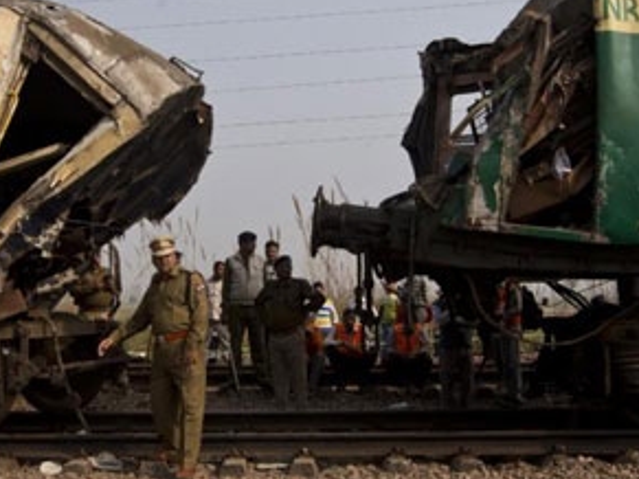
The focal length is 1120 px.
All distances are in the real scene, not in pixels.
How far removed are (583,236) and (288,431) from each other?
274cm

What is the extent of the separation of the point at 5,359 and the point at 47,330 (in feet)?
1.35

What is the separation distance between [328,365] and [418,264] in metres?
3.92

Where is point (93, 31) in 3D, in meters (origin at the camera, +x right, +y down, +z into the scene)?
(-1.61, -1.48, 7.85)

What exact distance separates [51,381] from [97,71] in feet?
8.01

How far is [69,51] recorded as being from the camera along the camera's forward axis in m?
7.57

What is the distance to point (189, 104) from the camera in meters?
8.36

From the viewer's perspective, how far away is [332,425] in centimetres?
885

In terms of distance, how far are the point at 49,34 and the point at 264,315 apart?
3.75 m

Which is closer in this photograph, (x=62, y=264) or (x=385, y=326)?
(x=62, y=264)

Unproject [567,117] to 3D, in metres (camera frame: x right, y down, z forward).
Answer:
(1.80, -0.89, 8.29)

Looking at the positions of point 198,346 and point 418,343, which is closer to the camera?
point 198,346

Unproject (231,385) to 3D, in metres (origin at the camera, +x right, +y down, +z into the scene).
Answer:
(-0.95, 1.58, 12.02)

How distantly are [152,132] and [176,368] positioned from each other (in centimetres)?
184

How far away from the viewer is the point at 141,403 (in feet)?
35.5

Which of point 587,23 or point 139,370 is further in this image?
point 139,370

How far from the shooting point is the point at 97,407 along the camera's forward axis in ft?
33.9

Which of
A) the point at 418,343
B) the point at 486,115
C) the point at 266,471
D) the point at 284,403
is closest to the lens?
the point at 266,471

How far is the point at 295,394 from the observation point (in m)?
10.4

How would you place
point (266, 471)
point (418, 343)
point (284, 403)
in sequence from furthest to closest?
point (418, 343), point (284, 403), point (266, 471)

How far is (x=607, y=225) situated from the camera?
7890mm

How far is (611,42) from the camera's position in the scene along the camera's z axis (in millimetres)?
7847

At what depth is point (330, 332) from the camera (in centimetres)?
1356
